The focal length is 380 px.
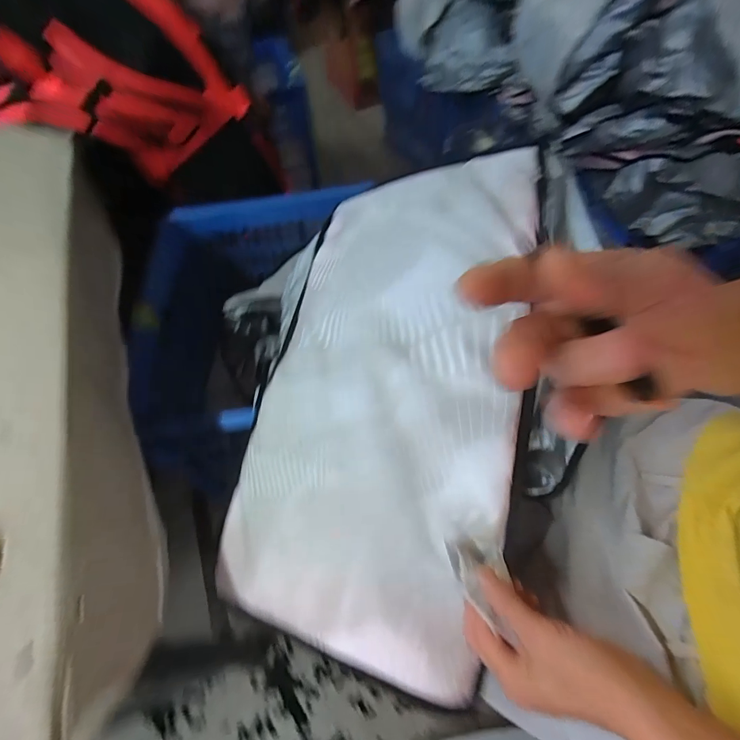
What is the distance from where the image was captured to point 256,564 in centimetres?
42.9

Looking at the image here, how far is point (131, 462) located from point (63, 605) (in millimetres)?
184

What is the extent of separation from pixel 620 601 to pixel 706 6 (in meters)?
1.124

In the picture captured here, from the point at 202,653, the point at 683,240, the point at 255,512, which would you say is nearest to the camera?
the point at 255,512

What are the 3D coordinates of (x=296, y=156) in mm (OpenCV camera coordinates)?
(-319, -928, 1637)

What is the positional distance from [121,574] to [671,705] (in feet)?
1.650

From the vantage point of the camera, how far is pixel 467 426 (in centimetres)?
40.3

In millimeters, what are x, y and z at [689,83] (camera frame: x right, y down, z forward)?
(664, -595, 781)

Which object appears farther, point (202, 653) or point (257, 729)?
point (257, 729)

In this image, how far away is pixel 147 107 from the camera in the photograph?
797mm

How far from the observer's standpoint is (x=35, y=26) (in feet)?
2.474

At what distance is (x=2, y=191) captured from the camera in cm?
83.4

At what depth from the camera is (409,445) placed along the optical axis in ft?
1.364

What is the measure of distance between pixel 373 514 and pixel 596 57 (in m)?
1.175

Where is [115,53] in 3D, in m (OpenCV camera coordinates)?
(-0.582, -0.724, 0.861)

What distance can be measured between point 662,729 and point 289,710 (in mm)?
848

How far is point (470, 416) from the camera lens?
0.404m

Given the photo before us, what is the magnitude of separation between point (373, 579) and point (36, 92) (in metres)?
1.138

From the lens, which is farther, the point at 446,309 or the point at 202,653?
the point at 202,653

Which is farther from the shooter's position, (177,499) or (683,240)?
(683,240)

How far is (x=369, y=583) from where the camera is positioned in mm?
375

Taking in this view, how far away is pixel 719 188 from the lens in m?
0.808

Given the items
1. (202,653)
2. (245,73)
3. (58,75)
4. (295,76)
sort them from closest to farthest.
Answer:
1. (202,653)
2. (58,75)
3. (245,73)
4. (295,76)
